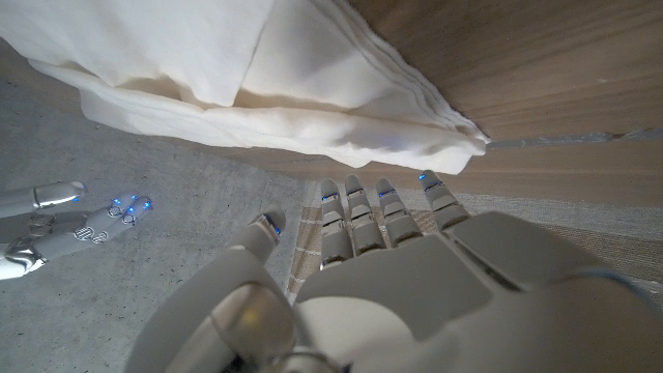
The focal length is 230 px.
How far does the camera sit from the point at x=491, y=197? Roughly is fine.

Approximately 44 centimeters.

How far does the camera sit from the point at x=391, y=111? Roughly is fine.

Approximately 17 centimeters.

How far does the camera sit from the point at x=183, y=270? Roughly is fine.

Approximately 77 centimeters.

How far does the camera sit from the point at x=124, y=343? Roughly is fine.

Approximately 69 centimeters.

How far does the camera sit from the point at x=346, y=127? Roughly is fine.

Approximately 19 centimeters.

How far does the camera sit from the point at x=367, y=72? Roughly is fine.

Approximately 13 centimeters.

So how far away from us is the point at x=296, y=227 in this picture? Roughly is fine.

Approximately 100 centimeters.

